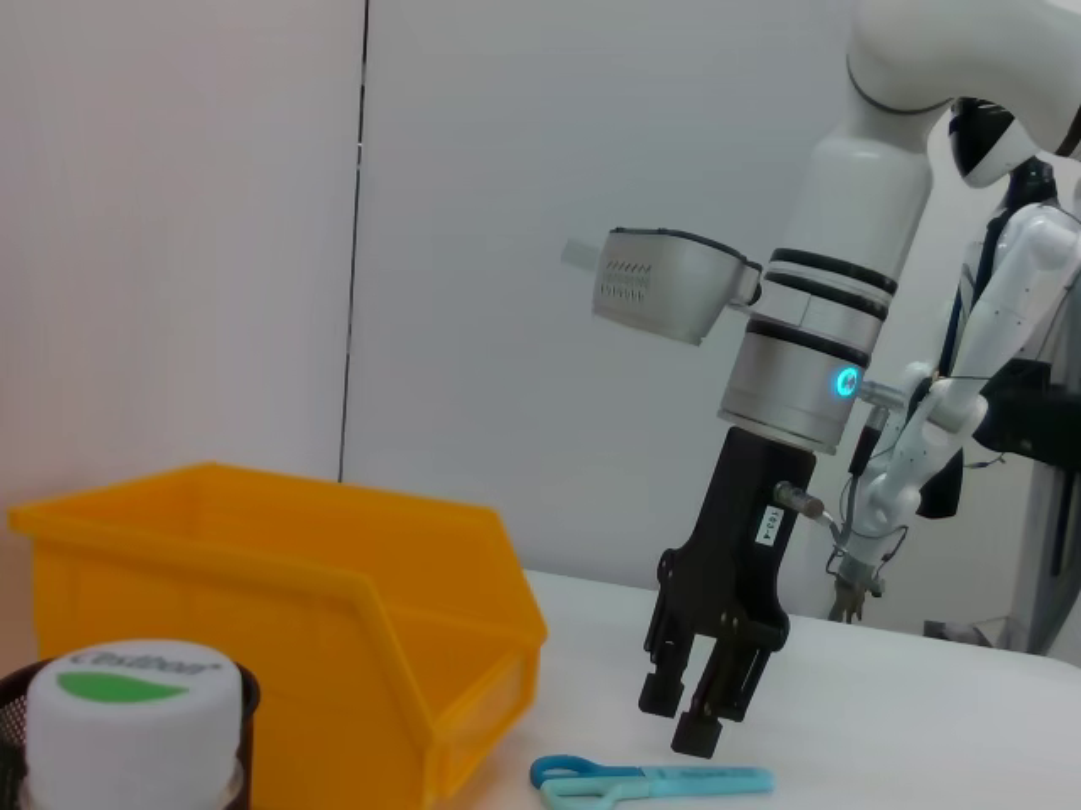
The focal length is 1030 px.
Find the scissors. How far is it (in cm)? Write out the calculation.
Pixel: (568, 780)
Edge pixels: (532, 783), (772, 783)
Apparent span = 772 - 532 = 240 px
Actual span ≈ 12.0 cm
Distance = focal length * actual span / apparent span = 1030 * 12.0 / 240 = 51.5 cm
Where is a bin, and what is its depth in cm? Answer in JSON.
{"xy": [380, 615], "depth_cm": 40.5}
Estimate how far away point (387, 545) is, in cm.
54.8
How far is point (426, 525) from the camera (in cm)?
54.1
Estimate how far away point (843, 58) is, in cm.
76.8
